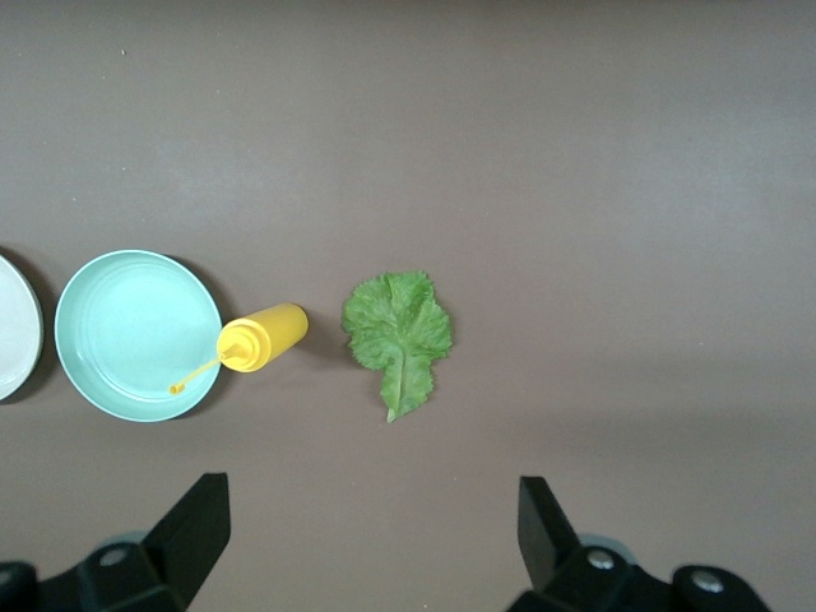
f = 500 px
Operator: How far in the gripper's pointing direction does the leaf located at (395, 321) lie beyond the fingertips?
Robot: about 15.1 inches
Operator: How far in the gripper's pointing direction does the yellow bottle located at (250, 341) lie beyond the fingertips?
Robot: about 10.1 inches
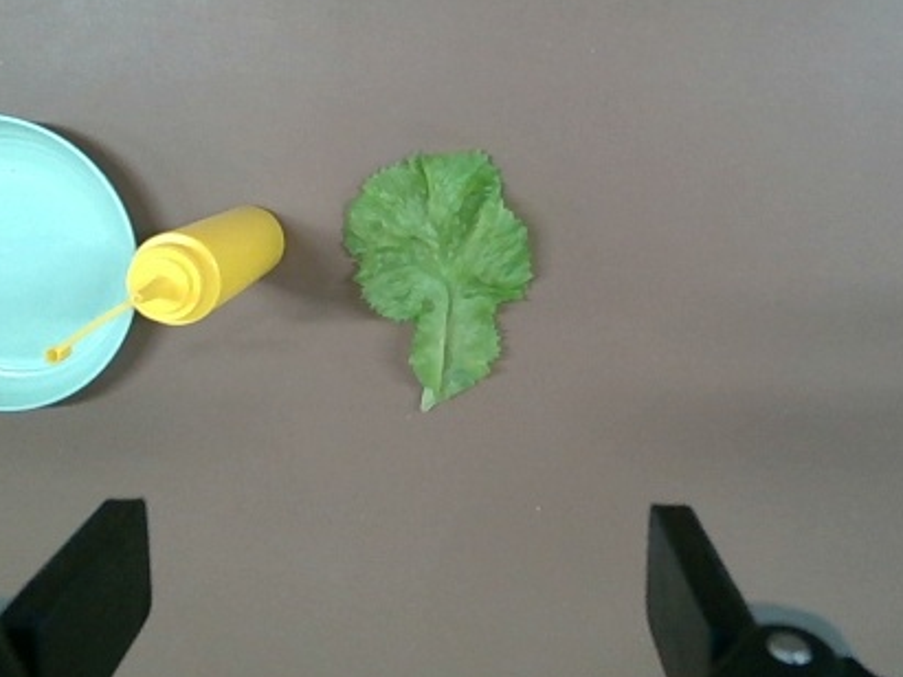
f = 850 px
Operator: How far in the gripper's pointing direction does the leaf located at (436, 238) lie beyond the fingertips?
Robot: about 15.1 inches
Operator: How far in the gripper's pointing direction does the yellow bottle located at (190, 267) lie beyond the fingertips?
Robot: about 10.2 inches
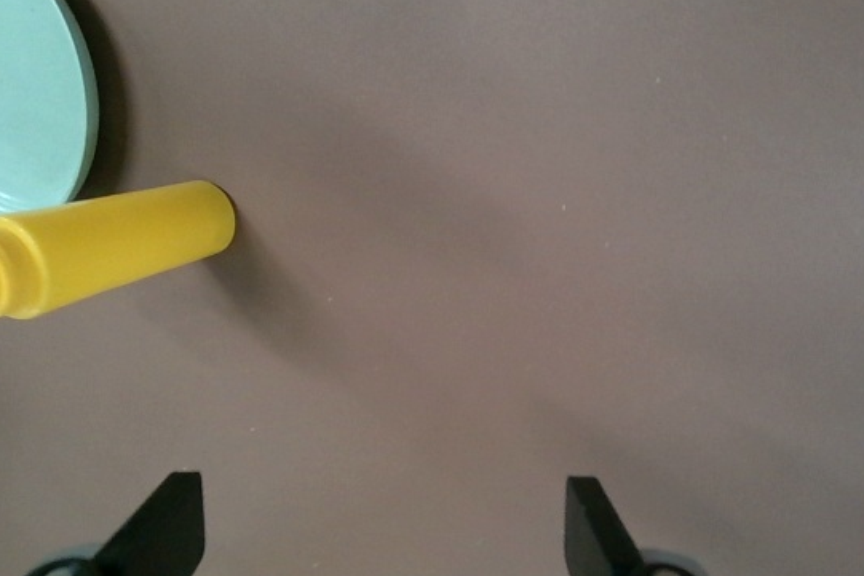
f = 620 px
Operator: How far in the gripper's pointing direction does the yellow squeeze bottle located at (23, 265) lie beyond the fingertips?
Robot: about 4.3 inches
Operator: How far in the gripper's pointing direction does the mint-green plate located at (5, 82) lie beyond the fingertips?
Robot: about 11.2 inches
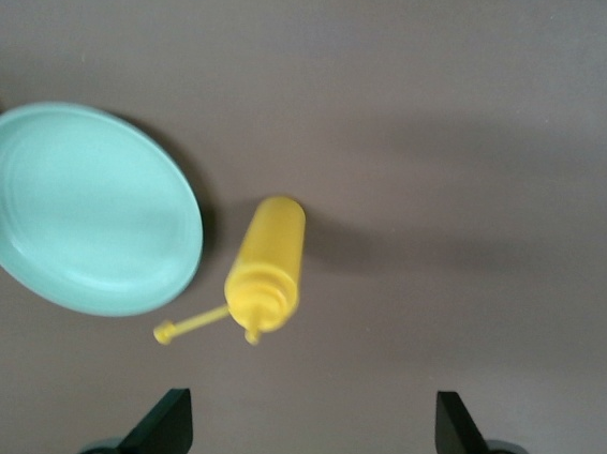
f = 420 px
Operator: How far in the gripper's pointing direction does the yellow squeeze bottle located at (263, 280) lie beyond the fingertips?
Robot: about 4.1 inches
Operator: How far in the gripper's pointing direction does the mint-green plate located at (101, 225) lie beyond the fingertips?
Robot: about 9.4 inches
